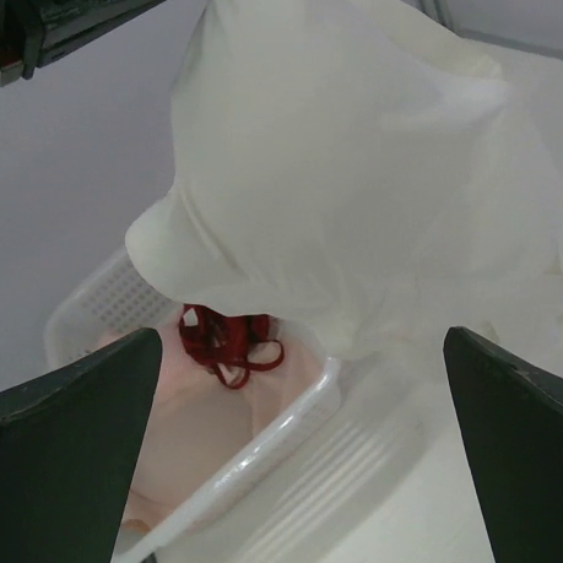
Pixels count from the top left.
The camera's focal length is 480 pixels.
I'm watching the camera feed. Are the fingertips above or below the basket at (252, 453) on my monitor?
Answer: above
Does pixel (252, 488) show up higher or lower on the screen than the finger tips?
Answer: lower
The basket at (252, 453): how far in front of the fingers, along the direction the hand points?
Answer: 46 mm
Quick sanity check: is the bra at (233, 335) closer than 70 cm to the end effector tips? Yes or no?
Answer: yes
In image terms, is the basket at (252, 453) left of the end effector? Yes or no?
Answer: yes
